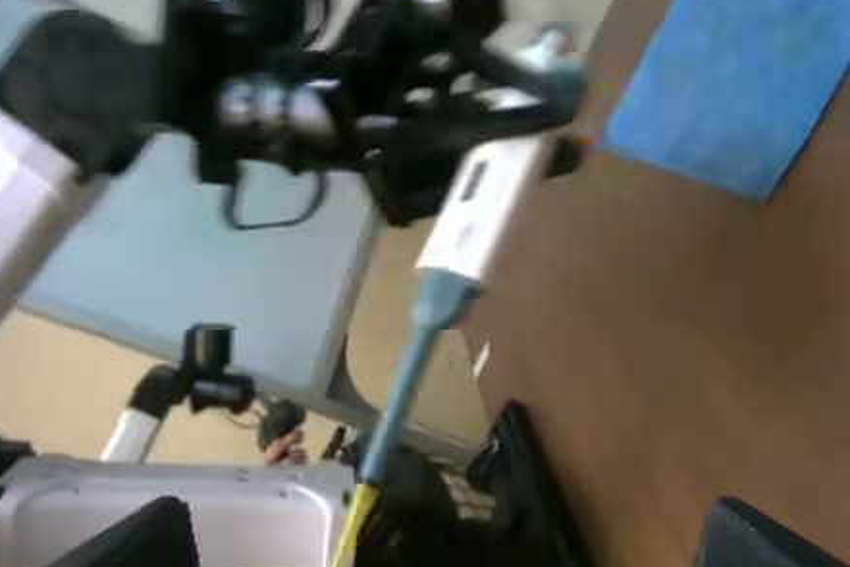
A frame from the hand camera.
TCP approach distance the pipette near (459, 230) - 6.3 inches
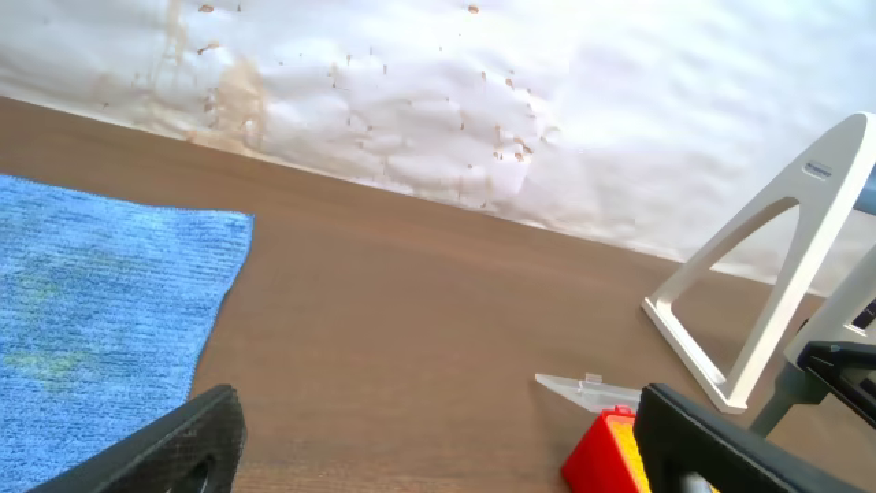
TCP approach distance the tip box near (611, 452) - 4.6 inches
